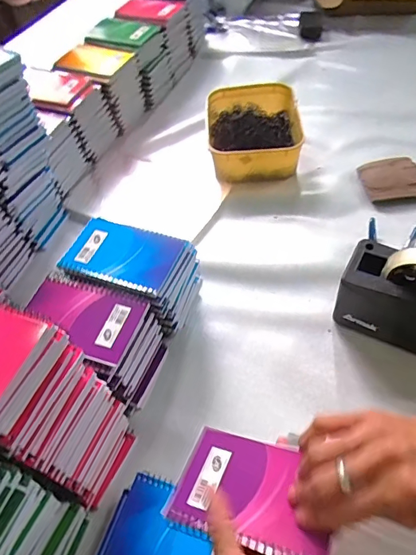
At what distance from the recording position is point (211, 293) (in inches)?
25.07

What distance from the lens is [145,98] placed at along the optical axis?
3.052 ft

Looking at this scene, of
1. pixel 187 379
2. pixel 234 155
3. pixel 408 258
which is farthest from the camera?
pixel 234 155

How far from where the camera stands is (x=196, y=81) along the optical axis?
1095 millimetres

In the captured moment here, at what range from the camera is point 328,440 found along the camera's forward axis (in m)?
0.30

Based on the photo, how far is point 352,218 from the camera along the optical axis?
0.70 meters

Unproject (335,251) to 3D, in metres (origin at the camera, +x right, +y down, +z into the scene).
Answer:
(0.189, -0.038, 0.661)

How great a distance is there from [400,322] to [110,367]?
0.34 metres

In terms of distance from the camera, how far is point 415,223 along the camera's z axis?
2.237 feet

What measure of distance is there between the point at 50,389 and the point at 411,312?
0.39m

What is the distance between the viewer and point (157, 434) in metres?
0.52

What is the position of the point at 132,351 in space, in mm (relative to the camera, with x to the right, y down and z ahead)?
(-85, 84, 502)

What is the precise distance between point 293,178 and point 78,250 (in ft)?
1.35

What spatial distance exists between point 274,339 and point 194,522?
27.7cm

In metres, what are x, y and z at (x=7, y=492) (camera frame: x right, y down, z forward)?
(-0.143, 0.153, 0.318)

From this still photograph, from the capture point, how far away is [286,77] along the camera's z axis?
1040 millimetres

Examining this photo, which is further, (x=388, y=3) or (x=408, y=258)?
(x=388, y=3)

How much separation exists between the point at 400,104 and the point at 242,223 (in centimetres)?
45.7

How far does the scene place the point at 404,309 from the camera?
50.7 centimetres

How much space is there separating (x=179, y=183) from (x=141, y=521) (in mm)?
602

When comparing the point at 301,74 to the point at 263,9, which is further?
the point at 263,9

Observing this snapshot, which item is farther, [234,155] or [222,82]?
[222,82]

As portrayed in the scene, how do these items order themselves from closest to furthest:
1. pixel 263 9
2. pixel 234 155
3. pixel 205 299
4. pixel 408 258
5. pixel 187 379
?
pixel 408 258, pixel 187 379, pixel 205 299, pixel 234 155, pixel 263 9
